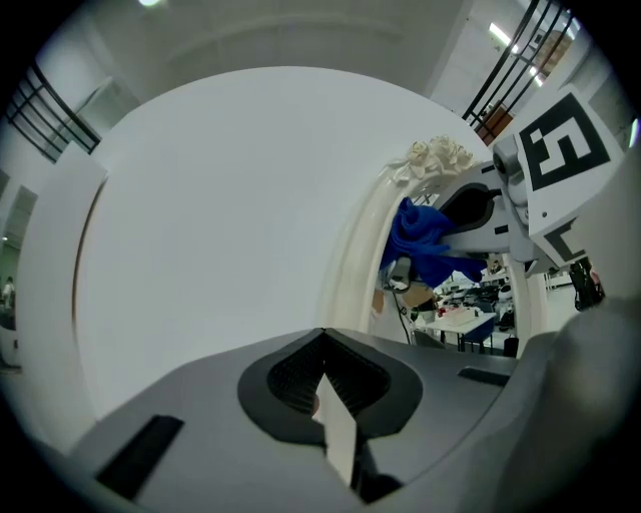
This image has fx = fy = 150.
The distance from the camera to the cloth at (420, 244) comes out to 13.3 centimetres.
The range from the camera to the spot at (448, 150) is 17.7 centimetres.
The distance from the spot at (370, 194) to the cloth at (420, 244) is 8.1 centimetres.
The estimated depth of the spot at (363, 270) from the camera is 14.4 centimetres.
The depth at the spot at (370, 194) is 16.9 centimetres.
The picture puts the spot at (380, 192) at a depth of 16.9 centimetres.
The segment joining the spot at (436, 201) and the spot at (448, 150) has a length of 13.6 centimetres.
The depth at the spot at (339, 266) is 14.6 centimetres.
